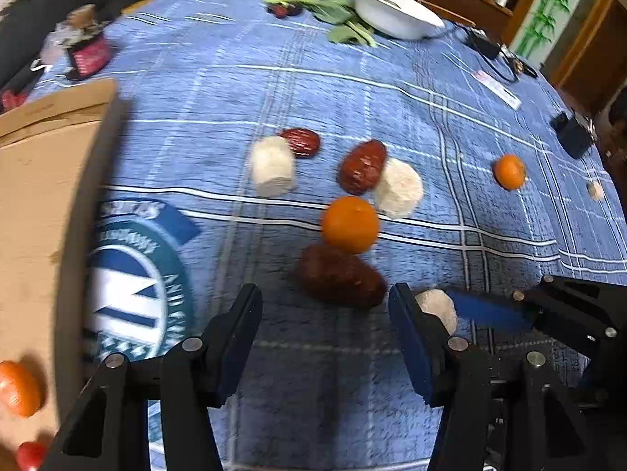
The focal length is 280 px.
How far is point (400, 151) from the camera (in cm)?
21.7
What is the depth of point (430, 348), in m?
0.07
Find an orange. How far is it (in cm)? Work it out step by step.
Position in the image: (350, 224)
Opposite edges: (324, 211), (377, 236)
Apparent size = √((377 − 324)² + (236 − 211)²) = 59 px
True size ≈ 3.2 cm
Distance = focal length × true size / apparent size = 280 × 3.2 / 59 = 15.2 cm
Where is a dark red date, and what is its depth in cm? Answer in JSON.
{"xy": [339, 276], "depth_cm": 13.0}
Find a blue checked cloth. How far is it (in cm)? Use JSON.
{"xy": [339, 68], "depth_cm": 26.2}
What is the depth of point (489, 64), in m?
0.35
